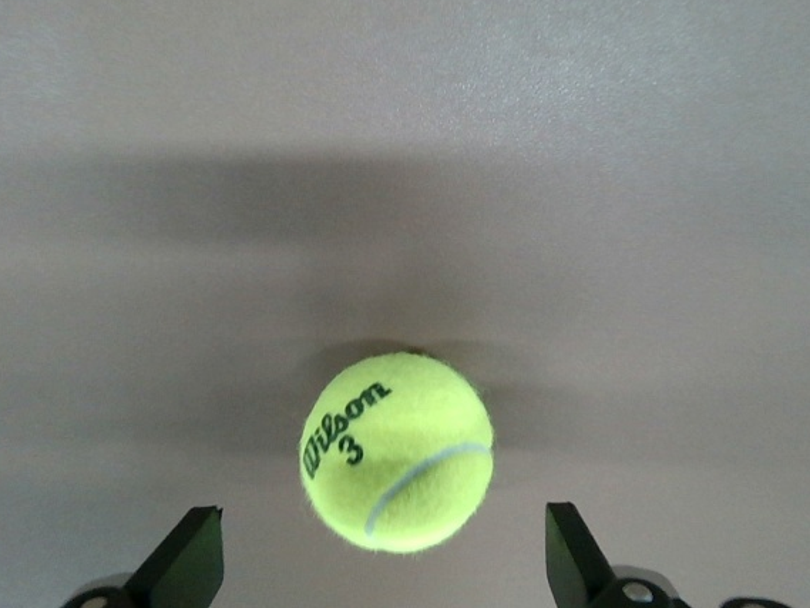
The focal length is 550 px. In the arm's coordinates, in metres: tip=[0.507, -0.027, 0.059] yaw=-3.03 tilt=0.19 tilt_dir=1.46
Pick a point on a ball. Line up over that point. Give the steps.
Ball: at (399, 450)
Going straight down, the gripper lands at: (385, 506)
Error right in the image ≈ 0.005 m
Error up in the image ≈ 0.017 m
Image right, in the arm's axes = (cos(yaw), sin(yaw)) = (cos(-3.03), sin(-3.03)) = (-0.994, -0.111)
Image up, in the arm's axes = (-sin(yaw), cos(yaw)) = (0.111, -0.994)
Move = error right × image right + error up × image up = 0.005 × (-0.994, -0.111) + 0.017 × (0.111, -0.994) = (-0.003, -0.017) m
New position = tip + move = (0.507, -0.027) + (-0.003, -0.017) = (0.504, -0.044) m
Length of the move = √((-0.003)² + (-0.017)²) = 0.017 m
Lined up to begin with (within 0.02 m)? 0.017 < 0.02, so yes
